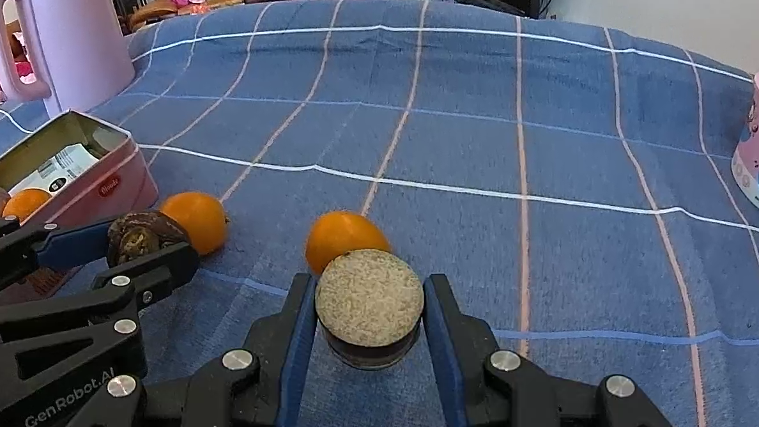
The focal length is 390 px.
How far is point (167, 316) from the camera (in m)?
0.168
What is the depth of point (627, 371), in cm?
12.3
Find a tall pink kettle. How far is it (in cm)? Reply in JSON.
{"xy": [76, 47], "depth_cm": 34.9}
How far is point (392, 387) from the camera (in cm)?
13.8
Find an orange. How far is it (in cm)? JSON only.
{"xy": [338, 232], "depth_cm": 17.1}
